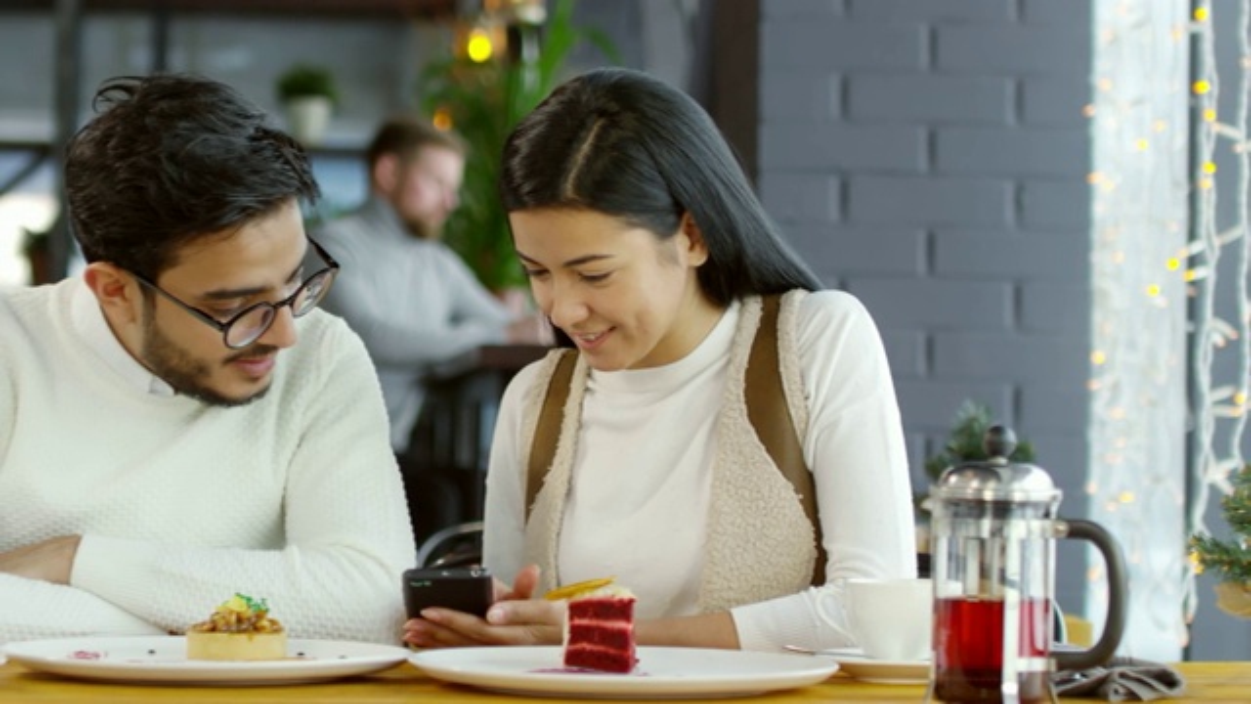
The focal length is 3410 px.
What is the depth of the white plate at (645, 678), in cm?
207.6
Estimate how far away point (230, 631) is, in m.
2.187
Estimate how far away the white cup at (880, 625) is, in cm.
219.2
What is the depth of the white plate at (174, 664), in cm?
209.3
